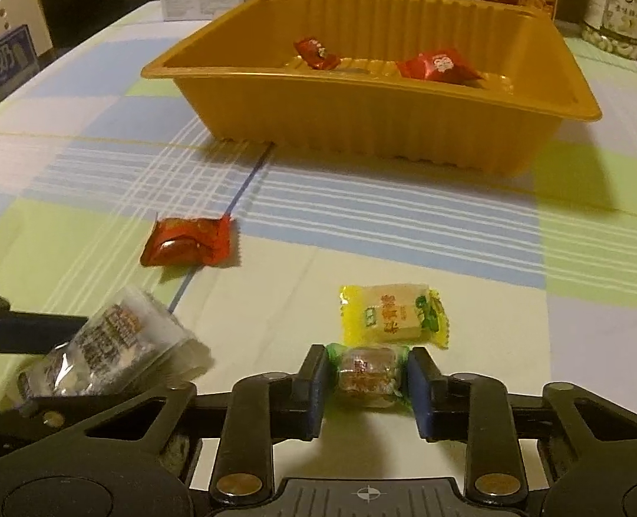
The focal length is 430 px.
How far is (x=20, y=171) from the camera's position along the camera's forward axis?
0.297 m

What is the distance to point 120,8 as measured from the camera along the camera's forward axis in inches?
28.13

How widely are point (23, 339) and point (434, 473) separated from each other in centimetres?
16.9

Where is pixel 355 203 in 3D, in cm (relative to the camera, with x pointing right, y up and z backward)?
(2.0, 3.0, -24.1)

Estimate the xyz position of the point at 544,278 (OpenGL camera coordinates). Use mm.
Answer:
(109, -10, -194)

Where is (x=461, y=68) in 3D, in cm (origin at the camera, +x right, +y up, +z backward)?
(11.0, 15.1, -31.1)

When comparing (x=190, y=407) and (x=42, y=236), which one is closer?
(x=190, y=407)

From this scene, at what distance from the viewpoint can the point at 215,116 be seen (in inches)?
10.79

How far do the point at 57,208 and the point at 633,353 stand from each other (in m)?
0.343

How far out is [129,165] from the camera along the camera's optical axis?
28.6 centimetres

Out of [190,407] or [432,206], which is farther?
[432,206]

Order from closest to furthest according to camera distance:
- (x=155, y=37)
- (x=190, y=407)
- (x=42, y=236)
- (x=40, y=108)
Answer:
(x=190, y=407) → (x=42, y=236) → (x=40, y=108) → (x=155, y=37)

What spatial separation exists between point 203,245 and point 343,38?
26.5 cm

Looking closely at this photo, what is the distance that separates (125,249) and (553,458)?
226 mm

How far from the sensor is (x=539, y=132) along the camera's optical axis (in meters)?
0.207

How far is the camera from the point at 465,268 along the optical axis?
0.203 metres

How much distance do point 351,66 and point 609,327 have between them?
30.7 cm

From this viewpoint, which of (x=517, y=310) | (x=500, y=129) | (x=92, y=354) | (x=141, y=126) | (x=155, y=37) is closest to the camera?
(x=92, y=354)

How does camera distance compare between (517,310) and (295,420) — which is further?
(517,310)

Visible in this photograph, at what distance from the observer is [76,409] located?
0.408ft

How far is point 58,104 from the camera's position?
1.224 ft

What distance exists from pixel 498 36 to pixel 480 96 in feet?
0.632

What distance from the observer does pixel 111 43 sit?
1.593 feet
